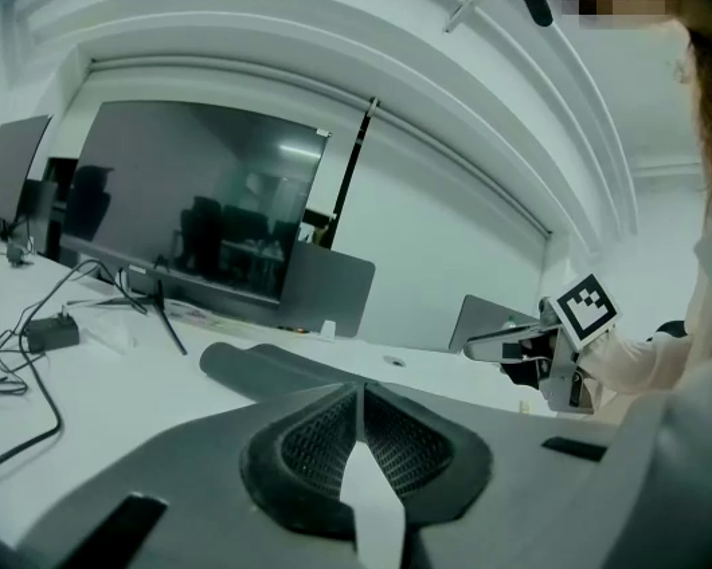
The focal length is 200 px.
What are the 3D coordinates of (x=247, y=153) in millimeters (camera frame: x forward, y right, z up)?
(320, -206, 248)

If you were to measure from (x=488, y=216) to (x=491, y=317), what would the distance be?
2.288 feet

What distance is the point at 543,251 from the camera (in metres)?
1.354

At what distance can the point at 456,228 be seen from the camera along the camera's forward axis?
1.039 metres

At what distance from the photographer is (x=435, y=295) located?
104.0 cm

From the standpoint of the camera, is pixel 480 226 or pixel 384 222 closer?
pixel 384 222

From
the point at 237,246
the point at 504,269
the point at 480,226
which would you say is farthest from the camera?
the point at 504,269

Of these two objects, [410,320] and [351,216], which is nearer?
[351,216]

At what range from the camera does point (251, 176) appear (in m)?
0.331

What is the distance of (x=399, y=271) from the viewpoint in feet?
3.145

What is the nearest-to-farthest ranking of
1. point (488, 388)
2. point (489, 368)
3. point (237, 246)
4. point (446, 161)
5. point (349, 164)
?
1. point (237, 246)
2. point (488, 388)
3. point (489, 368)
4. point (349, 164)
5. point (446, 161)

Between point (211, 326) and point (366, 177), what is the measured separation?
83.0 centimetres

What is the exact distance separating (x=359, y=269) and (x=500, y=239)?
3.736 feet

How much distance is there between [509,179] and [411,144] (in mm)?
690

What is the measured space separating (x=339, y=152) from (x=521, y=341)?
0.941m

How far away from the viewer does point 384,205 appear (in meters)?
0.901

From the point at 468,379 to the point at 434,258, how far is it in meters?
0.641

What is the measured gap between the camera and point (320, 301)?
568 mm

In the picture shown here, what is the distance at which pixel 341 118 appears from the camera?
2.593 feet

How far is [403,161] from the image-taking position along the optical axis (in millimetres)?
904

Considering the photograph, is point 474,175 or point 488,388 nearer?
point 488,388

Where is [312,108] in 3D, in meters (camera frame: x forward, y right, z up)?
(0.746, -0.203, 0.809)

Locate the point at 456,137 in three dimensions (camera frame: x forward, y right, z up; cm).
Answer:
(86.8, 52.6, 78.1)
